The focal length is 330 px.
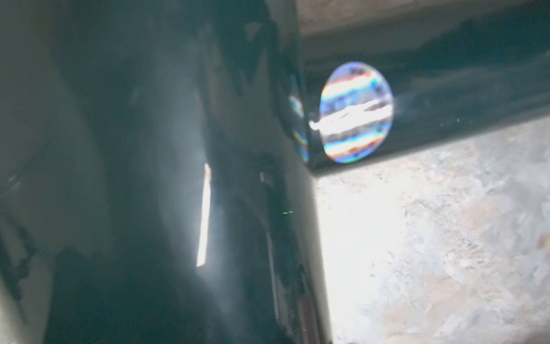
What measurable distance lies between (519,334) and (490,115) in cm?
10.7

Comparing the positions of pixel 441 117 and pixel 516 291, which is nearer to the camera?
pixel 441 117

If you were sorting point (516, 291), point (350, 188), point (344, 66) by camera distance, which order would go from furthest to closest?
point (516, 291) > point (350, 188) > point (344, 66)

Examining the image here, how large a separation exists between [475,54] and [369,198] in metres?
0.054

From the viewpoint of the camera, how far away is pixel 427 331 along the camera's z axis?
14.9 cm

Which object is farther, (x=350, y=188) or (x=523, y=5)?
(x=350, y=188)

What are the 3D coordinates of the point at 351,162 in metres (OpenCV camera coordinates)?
(0.018, -0.002, 0.090)

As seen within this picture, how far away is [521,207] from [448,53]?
0.084 meters

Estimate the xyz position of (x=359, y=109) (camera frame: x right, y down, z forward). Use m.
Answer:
(0.019, -0.014, 0.084)

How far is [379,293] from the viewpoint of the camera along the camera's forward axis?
0.139 metres

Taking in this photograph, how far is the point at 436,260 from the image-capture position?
142 mm

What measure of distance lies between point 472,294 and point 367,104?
0.338 feet

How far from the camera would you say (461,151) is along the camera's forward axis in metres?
0.133

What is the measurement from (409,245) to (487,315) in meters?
0.047

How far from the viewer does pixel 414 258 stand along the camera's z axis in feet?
0.456

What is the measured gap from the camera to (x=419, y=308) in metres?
0.145

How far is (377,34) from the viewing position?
0.087 metres

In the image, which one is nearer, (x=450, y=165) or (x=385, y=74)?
(x=385, y=74)

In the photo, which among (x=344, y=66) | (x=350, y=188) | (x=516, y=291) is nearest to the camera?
(x=344, y=66)

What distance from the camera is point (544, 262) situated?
0.154m

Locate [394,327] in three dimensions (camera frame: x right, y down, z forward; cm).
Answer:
(4.5, 5.7, 14.4)

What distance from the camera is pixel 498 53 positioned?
92 millimetres

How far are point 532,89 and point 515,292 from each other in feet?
0.298
